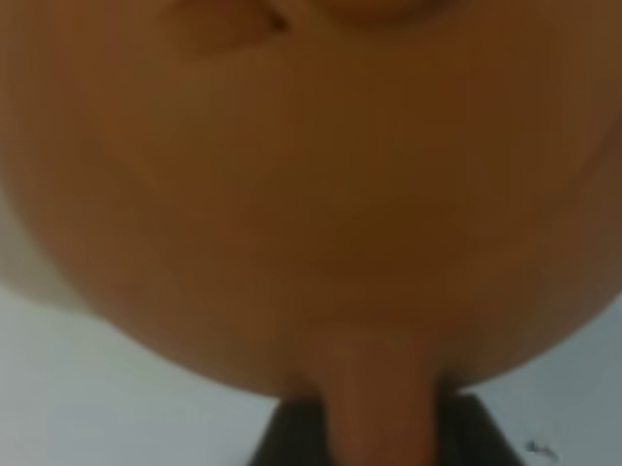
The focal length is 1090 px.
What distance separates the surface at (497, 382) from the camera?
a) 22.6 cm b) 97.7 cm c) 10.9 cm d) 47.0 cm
a
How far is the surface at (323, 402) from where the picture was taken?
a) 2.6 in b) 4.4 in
b
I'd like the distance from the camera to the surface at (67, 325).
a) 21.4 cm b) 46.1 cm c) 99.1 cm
a
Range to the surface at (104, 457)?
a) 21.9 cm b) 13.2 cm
a
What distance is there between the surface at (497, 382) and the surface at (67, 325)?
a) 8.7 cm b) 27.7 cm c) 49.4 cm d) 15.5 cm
a
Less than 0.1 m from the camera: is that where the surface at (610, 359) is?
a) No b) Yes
a
